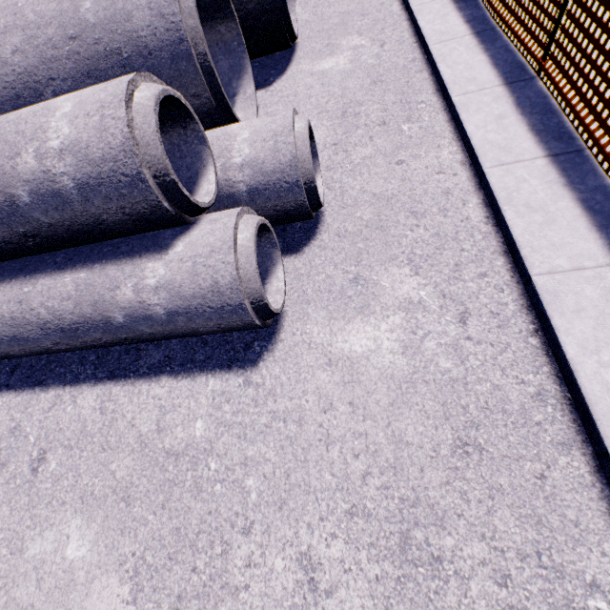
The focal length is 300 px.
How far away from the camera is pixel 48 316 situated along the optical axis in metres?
2.56

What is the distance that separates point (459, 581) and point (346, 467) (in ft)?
2.86

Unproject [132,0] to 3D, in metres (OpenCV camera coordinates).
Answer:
(-1.63, -2.86, 2.87)

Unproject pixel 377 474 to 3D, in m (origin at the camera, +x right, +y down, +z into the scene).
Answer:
(0.52, 1.19, 2.15)

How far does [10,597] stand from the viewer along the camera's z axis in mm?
2350

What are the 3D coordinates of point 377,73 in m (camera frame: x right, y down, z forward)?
(1.05, -3.34, 4.41)

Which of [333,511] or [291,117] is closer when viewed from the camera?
[333,511]

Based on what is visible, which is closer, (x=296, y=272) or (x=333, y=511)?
(x=333, y=511)

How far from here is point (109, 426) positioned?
282 centimetres

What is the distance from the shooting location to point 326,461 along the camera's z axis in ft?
7.43

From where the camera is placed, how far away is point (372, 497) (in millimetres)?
2100

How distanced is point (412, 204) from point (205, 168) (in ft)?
6.78

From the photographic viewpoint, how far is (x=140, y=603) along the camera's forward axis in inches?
84.0

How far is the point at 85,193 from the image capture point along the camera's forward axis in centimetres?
207

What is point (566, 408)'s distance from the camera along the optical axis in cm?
207

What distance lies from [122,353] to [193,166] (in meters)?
2.01

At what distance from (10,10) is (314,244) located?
3913 mm

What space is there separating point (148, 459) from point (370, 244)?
2.81 m

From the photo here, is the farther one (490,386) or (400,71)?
(400,71)

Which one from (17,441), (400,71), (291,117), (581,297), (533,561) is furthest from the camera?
(400,71)

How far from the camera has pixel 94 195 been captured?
2076mm

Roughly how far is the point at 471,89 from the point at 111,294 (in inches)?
173

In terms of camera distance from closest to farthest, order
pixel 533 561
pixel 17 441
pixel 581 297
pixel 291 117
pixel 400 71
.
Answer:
pixel 533 561 < pixel 581 297 < pixel 291 117 < pixel 17 441 < pixel 400 71
